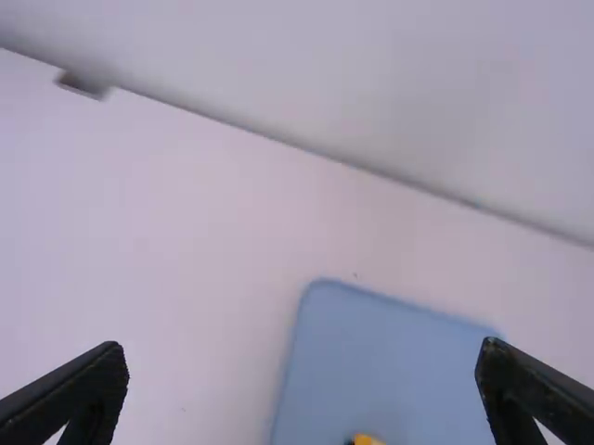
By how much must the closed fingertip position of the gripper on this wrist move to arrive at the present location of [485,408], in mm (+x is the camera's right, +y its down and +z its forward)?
(47, 11, -4)

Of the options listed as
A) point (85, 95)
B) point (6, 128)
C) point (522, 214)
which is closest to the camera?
point (6, 128)

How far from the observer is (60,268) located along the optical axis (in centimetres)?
36.8

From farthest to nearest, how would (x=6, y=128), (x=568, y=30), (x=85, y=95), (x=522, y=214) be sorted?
1. (x=522, y=214)
2. (x=85, y=95)
3. (x=6, y=128)
4. (x=568, y=30)

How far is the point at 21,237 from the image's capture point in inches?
14.67

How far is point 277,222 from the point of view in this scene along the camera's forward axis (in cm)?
44.6

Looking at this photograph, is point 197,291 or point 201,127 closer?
point 197,291

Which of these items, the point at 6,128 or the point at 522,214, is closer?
the point at 6,128

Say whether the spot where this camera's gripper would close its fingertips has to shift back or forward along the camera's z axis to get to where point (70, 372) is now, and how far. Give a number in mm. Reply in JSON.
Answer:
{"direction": "back", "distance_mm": 20}

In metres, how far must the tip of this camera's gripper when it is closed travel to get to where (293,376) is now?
0.297

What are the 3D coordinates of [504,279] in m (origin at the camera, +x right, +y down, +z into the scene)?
(0.277, 0.071, 0.485)

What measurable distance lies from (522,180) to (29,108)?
0.640 meters

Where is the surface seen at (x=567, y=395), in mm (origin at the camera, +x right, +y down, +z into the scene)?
(48, 30, 64)

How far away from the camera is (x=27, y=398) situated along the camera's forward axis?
6.5cm

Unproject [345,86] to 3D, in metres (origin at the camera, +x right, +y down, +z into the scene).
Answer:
(0.056, -0.165, 0.428)

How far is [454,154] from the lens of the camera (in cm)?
47.8

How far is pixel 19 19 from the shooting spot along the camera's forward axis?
1.493 ft

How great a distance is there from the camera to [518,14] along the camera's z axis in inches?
12.59

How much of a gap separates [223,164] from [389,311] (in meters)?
0.273

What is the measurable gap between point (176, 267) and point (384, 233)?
25.9 centimetres

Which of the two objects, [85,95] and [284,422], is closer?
[284,422]

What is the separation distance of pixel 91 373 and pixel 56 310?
1.098ft

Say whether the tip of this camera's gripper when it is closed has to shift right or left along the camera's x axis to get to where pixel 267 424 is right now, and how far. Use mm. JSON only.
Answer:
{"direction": "left", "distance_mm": 30}

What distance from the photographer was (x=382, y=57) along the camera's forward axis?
38.4 cm

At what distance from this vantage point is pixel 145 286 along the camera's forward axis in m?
0.380

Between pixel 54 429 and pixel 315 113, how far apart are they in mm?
451

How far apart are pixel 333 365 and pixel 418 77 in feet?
1.061
